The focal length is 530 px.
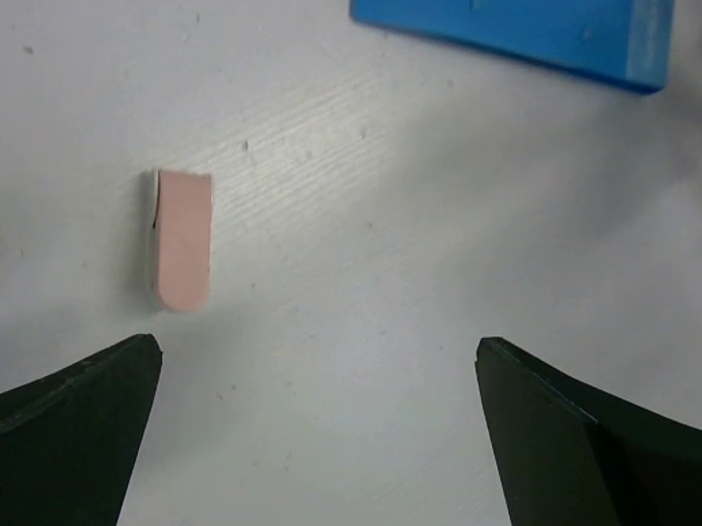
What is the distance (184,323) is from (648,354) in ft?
1.166

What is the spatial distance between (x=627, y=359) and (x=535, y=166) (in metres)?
0.173

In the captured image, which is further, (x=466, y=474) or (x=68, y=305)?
(x=466, y=474)

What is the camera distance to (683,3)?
1.337ft

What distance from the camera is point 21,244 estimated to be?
9.06 inches

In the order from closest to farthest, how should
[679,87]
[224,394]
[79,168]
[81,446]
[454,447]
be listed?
[81,446] → [79,168] → [224,394] → [454,447] → [679,87]

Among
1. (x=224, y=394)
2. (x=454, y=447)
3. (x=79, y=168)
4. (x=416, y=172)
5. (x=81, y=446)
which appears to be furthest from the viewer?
(x=454, y=447)

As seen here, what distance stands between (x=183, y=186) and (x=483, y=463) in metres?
0.263

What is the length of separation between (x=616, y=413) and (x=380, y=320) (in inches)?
8.87

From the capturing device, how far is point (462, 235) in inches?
13.14

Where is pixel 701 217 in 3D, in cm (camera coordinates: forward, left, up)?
(43.5, -28.3, 3.7)

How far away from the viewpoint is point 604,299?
1.290 feet

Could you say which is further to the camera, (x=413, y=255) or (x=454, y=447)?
(x=454, y=447)

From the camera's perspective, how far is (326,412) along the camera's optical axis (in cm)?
30.0

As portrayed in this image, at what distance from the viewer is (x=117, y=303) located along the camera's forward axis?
249 mm

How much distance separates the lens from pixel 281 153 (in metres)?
0.280

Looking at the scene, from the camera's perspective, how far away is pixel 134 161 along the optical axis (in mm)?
249

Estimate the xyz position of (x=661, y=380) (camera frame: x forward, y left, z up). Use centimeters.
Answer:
(42.8, -25.1, -9.5)

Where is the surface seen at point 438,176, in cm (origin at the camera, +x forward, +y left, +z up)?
(32.4, -5.2, 5.2)

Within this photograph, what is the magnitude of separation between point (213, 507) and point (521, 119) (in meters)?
0.297

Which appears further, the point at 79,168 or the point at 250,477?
the point at 250,477

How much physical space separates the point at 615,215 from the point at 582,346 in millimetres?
98

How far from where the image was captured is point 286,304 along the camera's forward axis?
0.940ft
